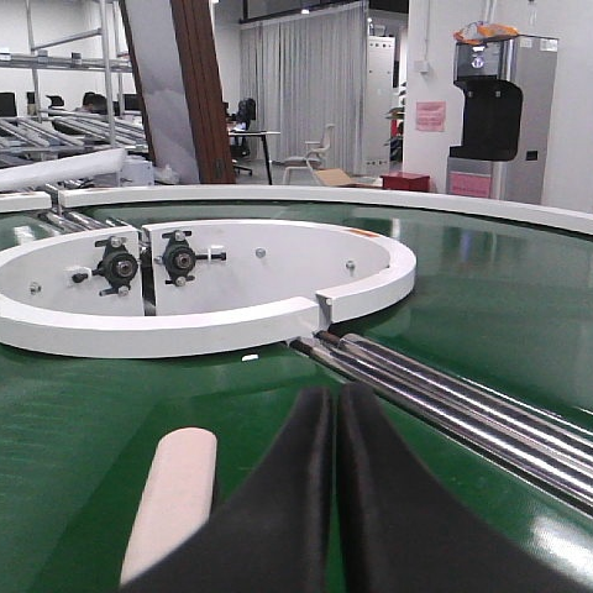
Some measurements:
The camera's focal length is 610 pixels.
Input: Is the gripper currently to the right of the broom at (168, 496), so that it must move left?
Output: yes
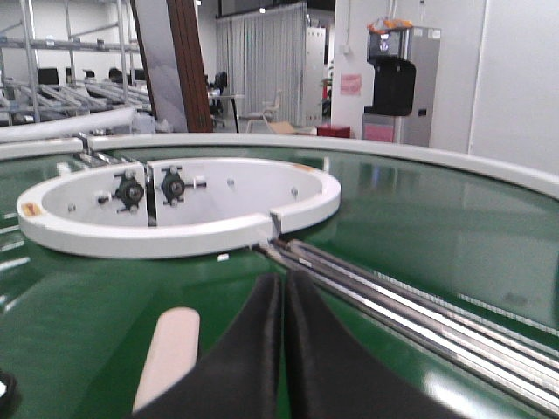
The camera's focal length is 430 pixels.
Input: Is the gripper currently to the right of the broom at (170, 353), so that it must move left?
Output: yes
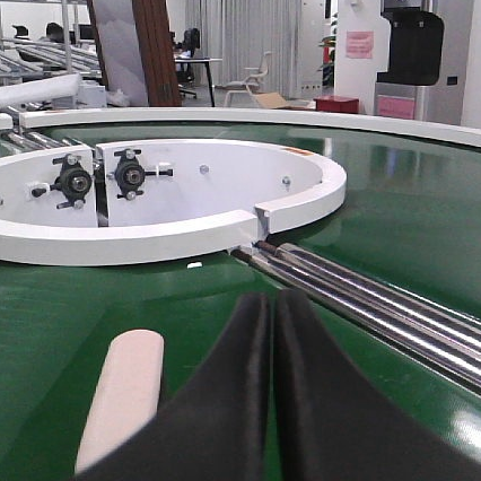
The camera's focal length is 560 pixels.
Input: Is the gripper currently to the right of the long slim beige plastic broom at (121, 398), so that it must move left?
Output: yes
